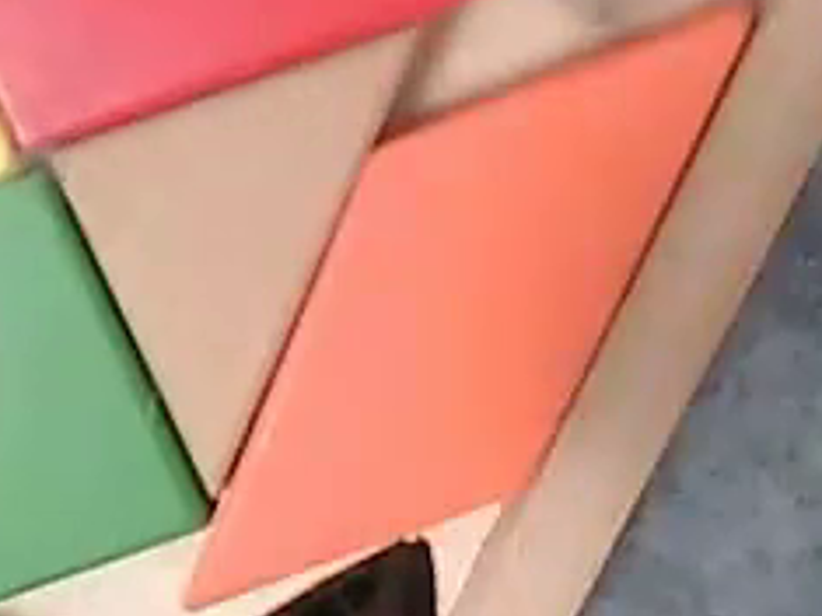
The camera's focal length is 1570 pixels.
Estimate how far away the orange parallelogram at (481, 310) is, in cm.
14.1
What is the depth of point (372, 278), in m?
0.139
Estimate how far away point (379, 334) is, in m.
0.141
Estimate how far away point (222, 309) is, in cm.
14.0
